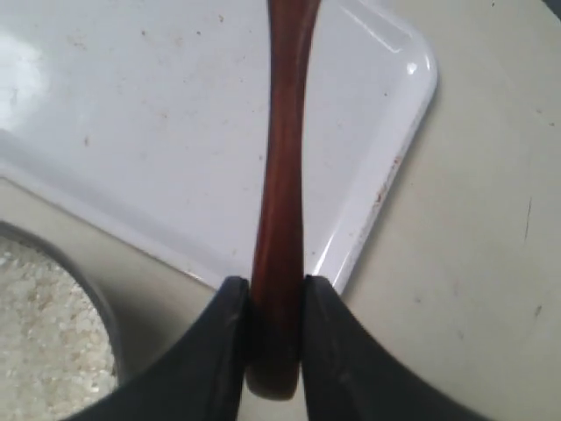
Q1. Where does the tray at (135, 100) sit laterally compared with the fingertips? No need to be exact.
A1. Probably 3 inches left.

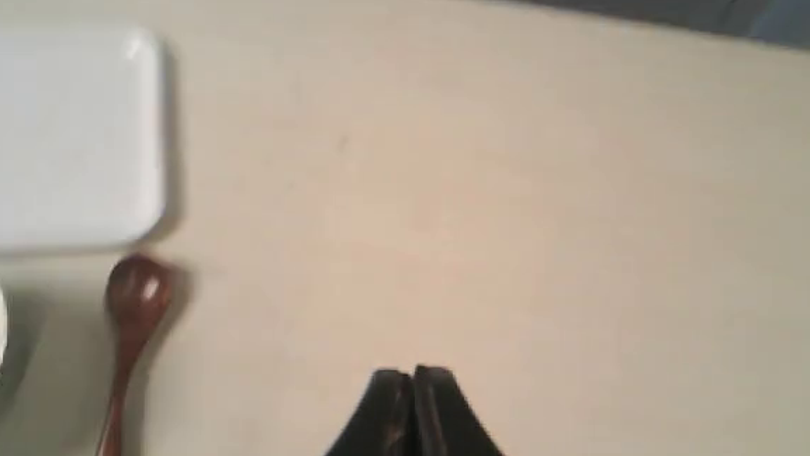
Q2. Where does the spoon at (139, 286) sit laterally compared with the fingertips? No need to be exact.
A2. Probably 7 inches left.

